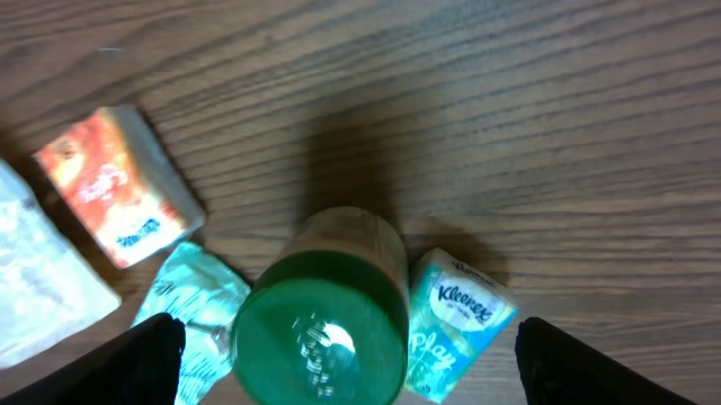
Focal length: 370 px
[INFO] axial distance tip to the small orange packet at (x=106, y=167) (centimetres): 9.8
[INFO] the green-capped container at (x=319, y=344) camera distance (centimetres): 12.4
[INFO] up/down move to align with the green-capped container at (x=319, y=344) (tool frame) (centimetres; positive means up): -2.5
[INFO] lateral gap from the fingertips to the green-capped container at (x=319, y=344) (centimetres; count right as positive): -1.3
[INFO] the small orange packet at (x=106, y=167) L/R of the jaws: left
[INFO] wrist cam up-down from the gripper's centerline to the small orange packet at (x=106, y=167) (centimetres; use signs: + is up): 1.2
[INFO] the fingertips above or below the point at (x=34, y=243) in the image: below
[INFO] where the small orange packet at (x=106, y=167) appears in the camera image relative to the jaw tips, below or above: above
